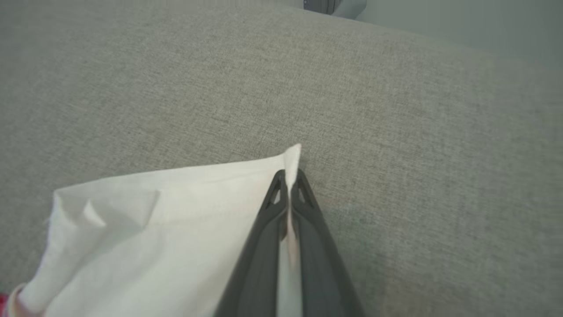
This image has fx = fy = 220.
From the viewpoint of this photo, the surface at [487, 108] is 127mm away.
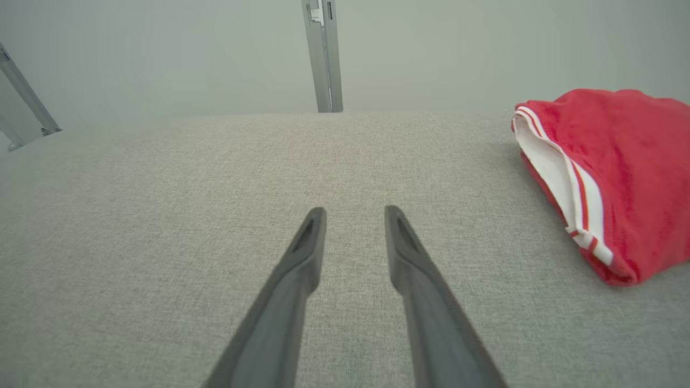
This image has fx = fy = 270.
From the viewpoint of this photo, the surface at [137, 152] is 356mm away.
